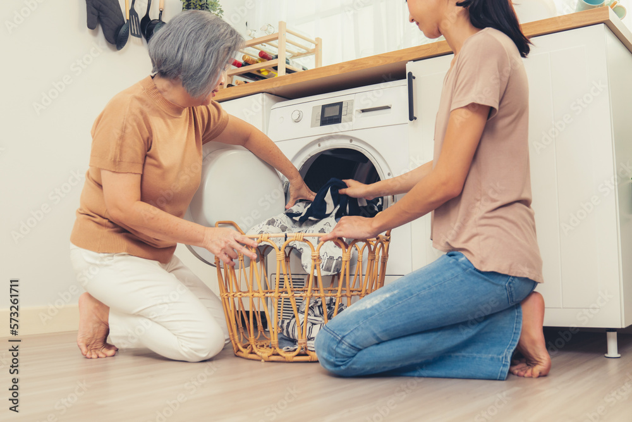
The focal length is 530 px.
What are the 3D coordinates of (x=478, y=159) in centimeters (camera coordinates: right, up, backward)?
(34, 11, -111)

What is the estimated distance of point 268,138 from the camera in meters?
1.67

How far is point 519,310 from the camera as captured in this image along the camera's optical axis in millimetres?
1129

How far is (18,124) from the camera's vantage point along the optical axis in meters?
2.02

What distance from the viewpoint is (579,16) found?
1.38 m

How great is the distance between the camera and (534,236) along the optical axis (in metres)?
1.10

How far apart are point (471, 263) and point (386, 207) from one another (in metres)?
0.60

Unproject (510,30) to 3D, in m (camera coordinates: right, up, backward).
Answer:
(0.42, 0.39, -1.13)

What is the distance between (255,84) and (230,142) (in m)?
0.43

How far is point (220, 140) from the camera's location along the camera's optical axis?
1.64 meters

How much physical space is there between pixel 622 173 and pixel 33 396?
148 centimetres

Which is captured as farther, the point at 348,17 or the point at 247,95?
the point at 348,17

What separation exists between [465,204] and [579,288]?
51 cm

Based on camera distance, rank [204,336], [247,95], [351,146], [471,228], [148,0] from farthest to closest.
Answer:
[148,0] > [247,95] > [351,146] > [204,336] > [471,228]

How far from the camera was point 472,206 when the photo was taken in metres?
1.09

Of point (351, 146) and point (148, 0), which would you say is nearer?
point (351, 146)

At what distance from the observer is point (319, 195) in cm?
144

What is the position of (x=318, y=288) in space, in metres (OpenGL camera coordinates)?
(0.01, -0.20, -1.38)

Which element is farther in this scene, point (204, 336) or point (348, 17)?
point (348, 17)

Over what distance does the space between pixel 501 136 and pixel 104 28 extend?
1921mm

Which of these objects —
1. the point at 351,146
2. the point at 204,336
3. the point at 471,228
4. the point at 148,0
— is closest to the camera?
the point at 471,228

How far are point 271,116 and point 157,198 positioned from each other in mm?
663

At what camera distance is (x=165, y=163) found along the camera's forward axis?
1384mm
